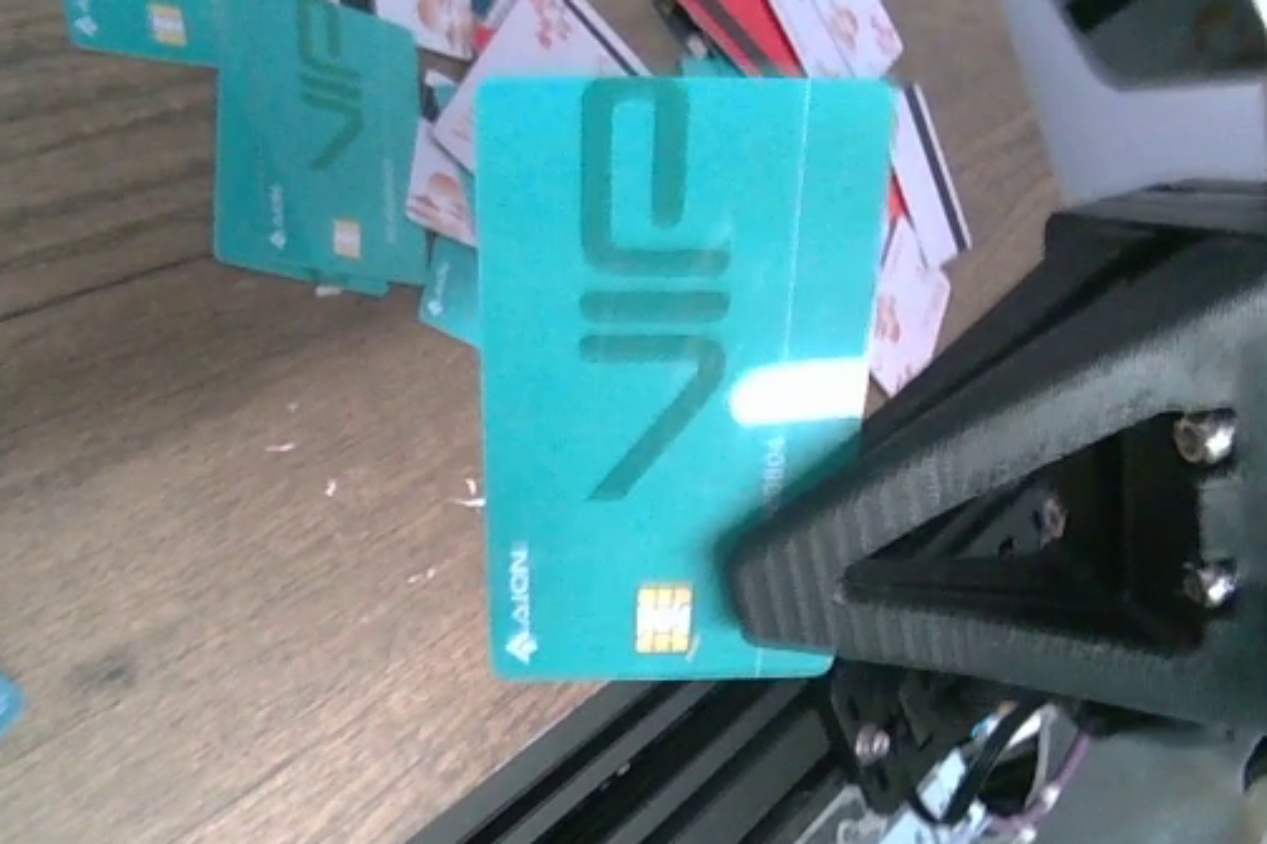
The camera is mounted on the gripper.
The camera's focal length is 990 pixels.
Q: To drag a selection box from the center of the teal credit card at (681, 250) to the center of the white card at (850, 6) in top-origin pixel coordinates, would the y displacement be positive or negative?
A: negative
Q: With focus locked on the teal credit card at (681, 250), does the white card at (850, 6) sit in front of the focus or behind the focus?
A: behind the focus
Q: To centre the white card at (850, 6), which direction would be productive to pan, right or left?
A: right
Q: Dragging the white card at (850, 6) to the left in the image: away from the centre or toward the centre?
A: toward the centre
